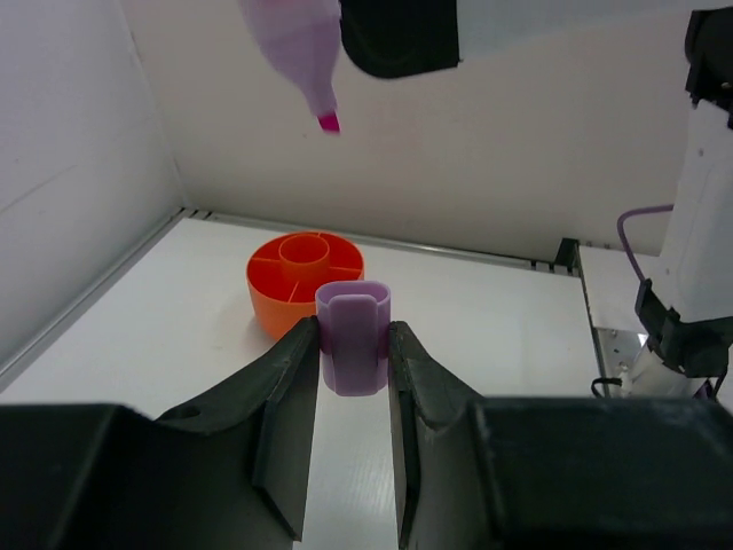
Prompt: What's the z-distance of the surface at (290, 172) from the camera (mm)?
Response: 800 mm

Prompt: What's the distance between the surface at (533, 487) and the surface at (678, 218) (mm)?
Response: 441 mm

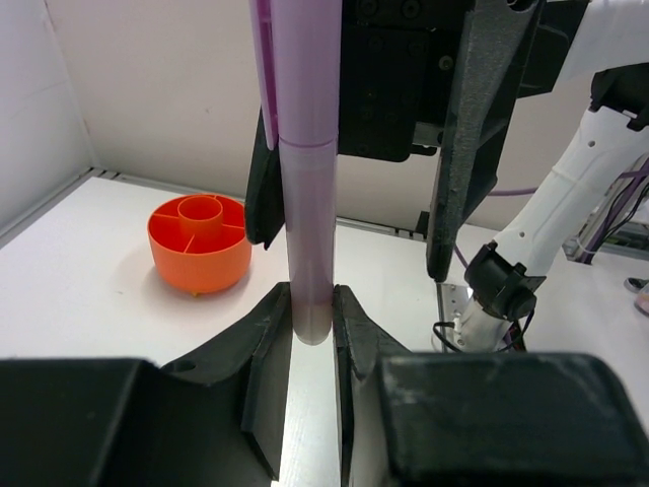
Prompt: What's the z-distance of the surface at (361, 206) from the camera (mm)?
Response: 856 mm

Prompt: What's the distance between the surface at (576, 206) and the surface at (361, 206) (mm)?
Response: 469 mm

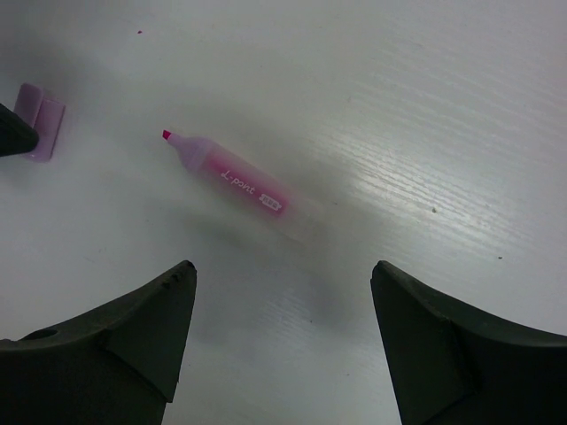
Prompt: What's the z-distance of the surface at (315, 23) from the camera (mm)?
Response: 191 mm

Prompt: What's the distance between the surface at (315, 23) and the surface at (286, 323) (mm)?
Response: 173 mm

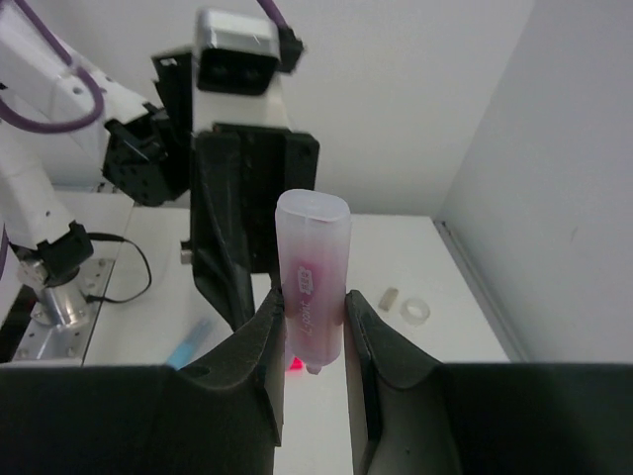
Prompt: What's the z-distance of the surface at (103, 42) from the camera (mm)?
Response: 695 mm

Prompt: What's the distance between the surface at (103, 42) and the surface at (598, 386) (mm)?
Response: 866 mm

